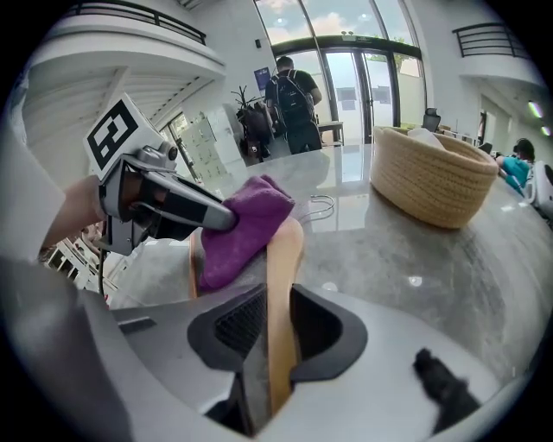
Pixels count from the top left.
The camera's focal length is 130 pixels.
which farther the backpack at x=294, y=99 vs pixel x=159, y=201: the backpack at x=294, y=99
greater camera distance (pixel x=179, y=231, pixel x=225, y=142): pixel x=225, y=142
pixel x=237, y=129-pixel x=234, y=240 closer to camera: pixel x=234, y=240
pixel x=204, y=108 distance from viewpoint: 2.2 m
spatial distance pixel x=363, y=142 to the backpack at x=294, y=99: 2.7 m
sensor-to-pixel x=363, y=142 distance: 2.6 m
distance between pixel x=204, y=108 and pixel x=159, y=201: 3.7 m
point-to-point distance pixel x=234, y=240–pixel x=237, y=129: 3.1 m
